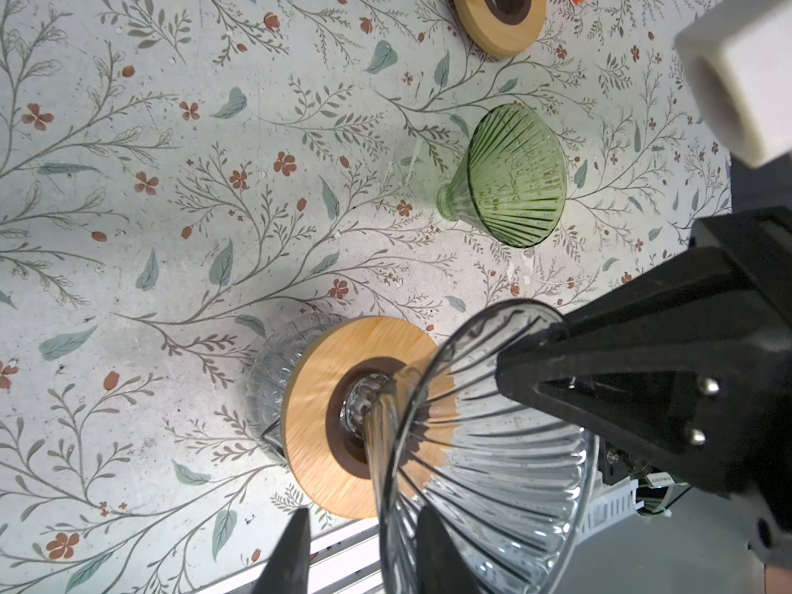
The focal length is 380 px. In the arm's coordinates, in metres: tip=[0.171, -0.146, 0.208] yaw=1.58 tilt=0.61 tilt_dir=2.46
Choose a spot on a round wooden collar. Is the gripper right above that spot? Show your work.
Round wooden collar: at (318, 384)
Where the gripper would land: (274, 424)
Error right in the image ~ 0.020 m
Error up in the image ~ 0.018 m
Image right, in the arm's axes = (cos(yaw), sin(yaw)) = (cos(1.58), sin(1.58)) = (-0.009, 1.000)
Image up, in the arm's axes = (-sin(yaw), cos(yaw)) = (-1.000, -0.009)
Move = error right * image right + error up * image up = 0.020 * (-0.009, 1.000) + 0.018 * (-1.000, -0.009) = (-0.018, 0.020) m
Target = tip + move = (0.171, -0.146) + (-0.018, 0.020) = (0.153, -0.126) m
Length of the move = sqrt((-0.018)**2 + 0.020**2) = 0.027 m
Lined up (within 0.02 m)? 0.027 >= 0.02, so no
